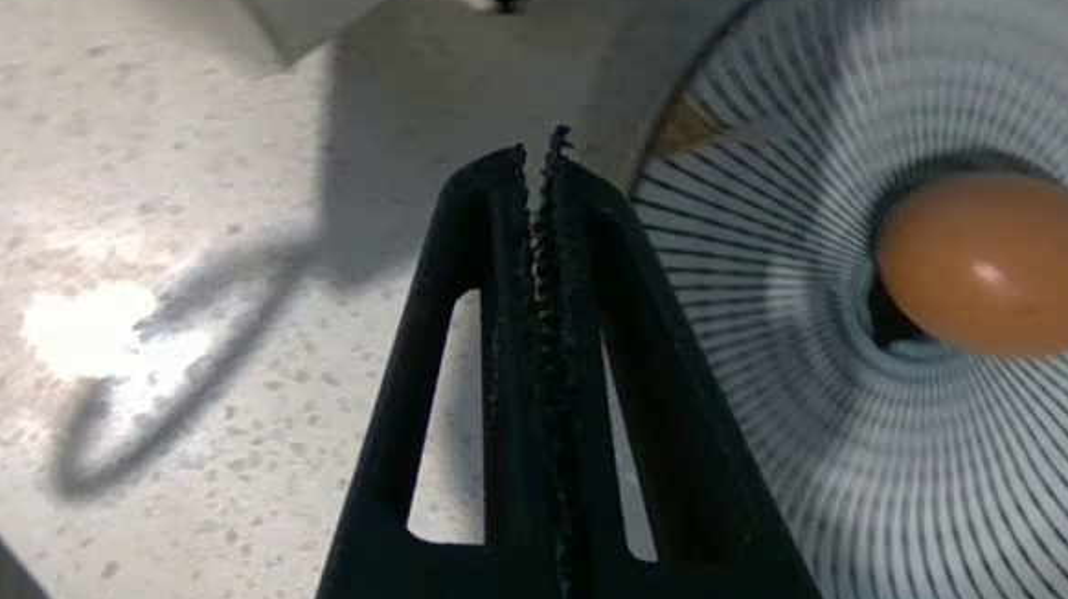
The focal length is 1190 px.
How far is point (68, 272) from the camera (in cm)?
28.8
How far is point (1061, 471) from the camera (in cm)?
30.6
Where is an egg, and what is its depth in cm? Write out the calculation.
Pixel: (1002, 263)
Endpoints: (1003, 173), (1003, 355)
Size in pixels = 355 - 173 = 182 px
Actual size ~ 4.1 cm
Distance = focal length * actual size / size in pixels = 1190 * 4.1 / 182 = 26.8 cm
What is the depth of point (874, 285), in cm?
29.5
